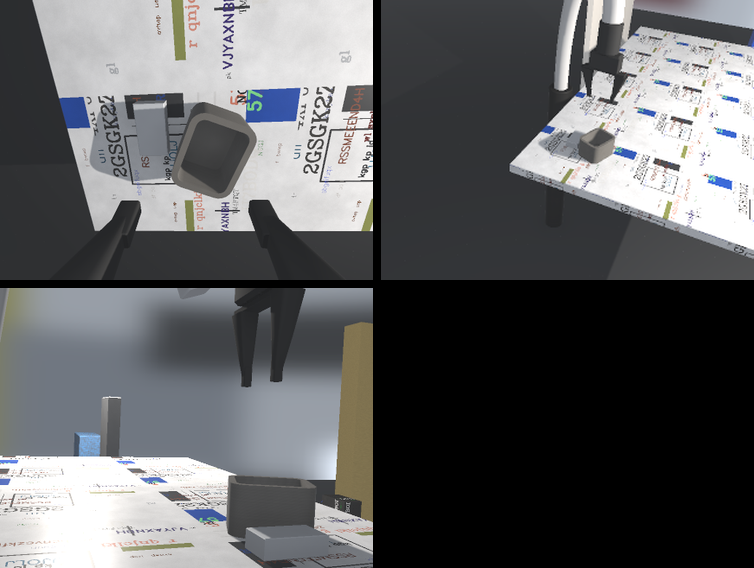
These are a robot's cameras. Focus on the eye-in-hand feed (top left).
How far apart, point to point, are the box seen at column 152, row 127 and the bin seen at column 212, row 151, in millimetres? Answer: ~86 millimetres
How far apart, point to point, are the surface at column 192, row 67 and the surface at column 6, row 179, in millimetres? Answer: ~1489 millimetres
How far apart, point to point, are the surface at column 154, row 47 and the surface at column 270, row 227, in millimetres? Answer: ~214 millimetres
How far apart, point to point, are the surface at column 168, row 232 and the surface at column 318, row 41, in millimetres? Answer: ~1309 millimetres
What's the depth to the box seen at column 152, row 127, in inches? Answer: ~9.5 inches
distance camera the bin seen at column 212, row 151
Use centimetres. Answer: ~26.7 centimetres
